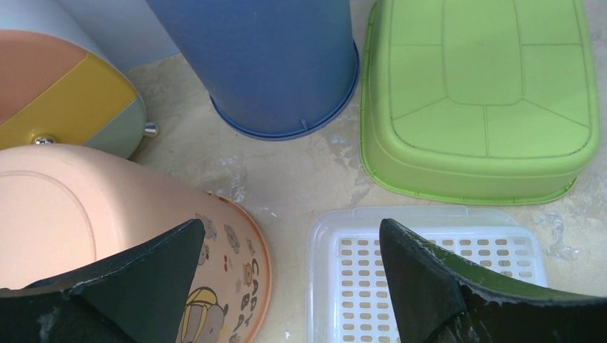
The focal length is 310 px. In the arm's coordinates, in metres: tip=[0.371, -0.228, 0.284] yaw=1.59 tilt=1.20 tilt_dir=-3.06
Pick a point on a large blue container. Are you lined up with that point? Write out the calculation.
Large blue container: at (268, 49)
Where the gripper would land if lowered vertically: (330, 264)
Gap right in the picture: about -0.044 m
Gap up in the picture: about 0.192 m
Picture right, in the arm's axes = (cos(yaw), sin(yaw)) = (cos(1.59), sin(1.59)) = (-0.019, 1.000)
Picture up, in the arm's axes = (-sin(yaw), cos(yaw)) = (-1.000, -0.019)
Move = gap right * picture right + gap up * picture up = -0.044 * (-0.019, 1.000) + 0.192 * (-1.000, -0.019) = (-0.191, -0.048) m
New position = tip + move = (0.371, -0.228) + (-0.191, -0.048) = (0.180, -0.276) m
Distance to move = sqrt((-0.191)^2 + (-0.048)^2) = 0.197 m
Lined up (within 0.02 m)? 0.197 >= 0.02, so no
